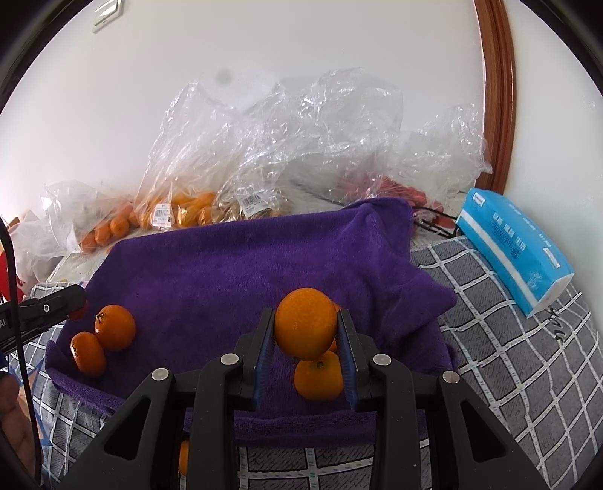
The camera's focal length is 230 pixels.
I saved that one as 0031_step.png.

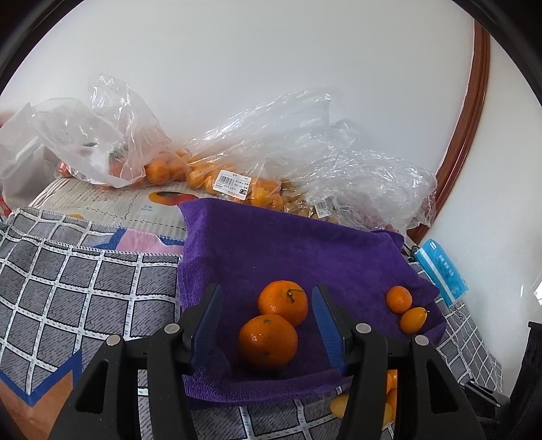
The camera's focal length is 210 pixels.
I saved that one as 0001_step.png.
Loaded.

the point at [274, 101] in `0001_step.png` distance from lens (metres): 0.276
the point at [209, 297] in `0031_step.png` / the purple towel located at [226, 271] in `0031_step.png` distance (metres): 0.037
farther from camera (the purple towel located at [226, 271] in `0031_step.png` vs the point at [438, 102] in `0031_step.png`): point at [438, 102] in `0031_step.png`
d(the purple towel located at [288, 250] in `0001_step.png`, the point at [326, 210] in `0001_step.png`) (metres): 0.124
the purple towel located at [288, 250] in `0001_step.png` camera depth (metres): 0.268
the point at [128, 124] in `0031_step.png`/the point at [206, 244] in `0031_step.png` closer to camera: point at [206, 244] in `0031_step.png`
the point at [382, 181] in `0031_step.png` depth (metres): 0.310
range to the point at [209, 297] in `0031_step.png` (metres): 0.207
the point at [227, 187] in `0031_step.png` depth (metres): 0.284
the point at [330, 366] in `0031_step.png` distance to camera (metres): 0.114
